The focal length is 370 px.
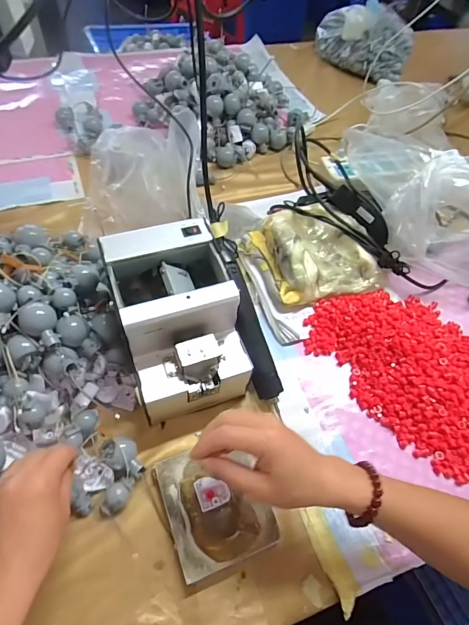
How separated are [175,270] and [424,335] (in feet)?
1.193

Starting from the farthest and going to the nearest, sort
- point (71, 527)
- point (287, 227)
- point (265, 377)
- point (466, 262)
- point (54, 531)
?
point (466, 262) > point (287, 227) > point (265, 377) > point (71, 527) > point (54, 531)

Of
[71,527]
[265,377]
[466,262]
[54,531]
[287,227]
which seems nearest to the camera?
[54,531]

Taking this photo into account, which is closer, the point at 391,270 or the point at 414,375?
the point at 414,375

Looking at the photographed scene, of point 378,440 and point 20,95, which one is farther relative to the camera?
point 20,95

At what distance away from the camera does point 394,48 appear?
1149 millimetres

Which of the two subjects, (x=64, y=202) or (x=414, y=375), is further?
(x=64, y=202)

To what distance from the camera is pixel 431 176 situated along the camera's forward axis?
56.2cm

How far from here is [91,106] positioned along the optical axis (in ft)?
2.728

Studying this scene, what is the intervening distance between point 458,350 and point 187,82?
742 mm

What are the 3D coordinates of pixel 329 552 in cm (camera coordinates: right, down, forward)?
(10.0, 25.4, 39.1)

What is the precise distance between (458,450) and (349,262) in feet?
0.995

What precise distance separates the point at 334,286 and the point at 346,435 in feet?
0.722

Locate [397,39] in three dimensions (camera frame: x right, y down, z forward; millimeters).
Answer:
(491, -823, 1157)

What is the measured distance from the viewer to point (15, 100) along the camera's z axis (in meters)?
0.894

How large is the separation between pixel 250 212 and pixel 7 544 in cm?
55.3

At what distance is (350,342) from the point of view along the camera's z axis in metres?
0.535

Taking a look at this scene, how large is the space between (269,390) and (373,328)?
18.5 centimetres

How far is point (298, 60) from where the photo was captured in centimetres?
120.8

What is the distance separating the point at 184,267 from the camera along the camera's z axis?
0.455 metres

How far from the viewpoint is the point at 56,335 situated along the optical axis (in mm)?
403

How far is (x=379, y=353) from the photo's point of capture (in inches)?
20.44

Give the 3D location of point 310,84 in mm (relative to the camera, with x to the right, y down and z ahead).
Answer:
(222, -667, 1114)
